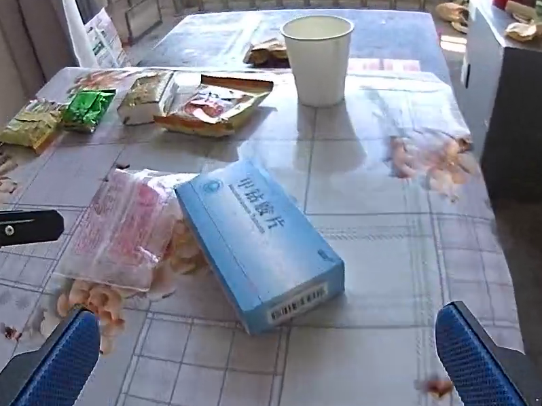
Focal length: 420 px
Reading the scene right to left like a line of text, which comes first, the green packet at [86, 109] or the white paper cup? Answer in JSON.
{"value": "the white paper cup"}
To crop away whatever lies beyond the green packet at [86, 109], on the side opposite the white paper cup, which edge of the image would you trim, right or left? Answer in JSON.
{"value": "left"}
With y measured upward from the image's bottom edge, is the y of the white paper cup greater than the y of the green packet at [86, 109]? Answer in JSON.
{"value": "yes"}
In OpenGL-style texture coordinates with v = 0 at the bottom of the image, which has the greater v, the green packet at [86, 109] or the white paper cup? Answer in JSON.
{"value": "the white paper cup"}
